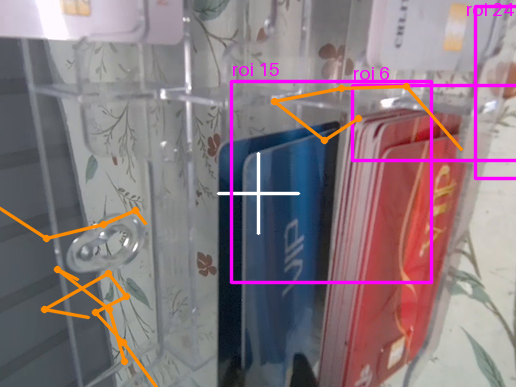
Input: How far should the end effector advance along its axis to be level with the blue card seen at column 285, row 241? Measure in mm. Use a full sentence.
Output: Moving straight along its axis, the tool tip reaches the level of the blue card seen at column 285, row 241 after 21 mm.
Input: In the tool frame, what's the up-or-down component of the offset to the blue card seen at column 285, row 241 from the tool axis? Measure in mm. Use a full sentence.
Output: The gripper-frame vertical offset from the gripper line to the blue card seen at column 285, row 241 comes out to 26 mm up.
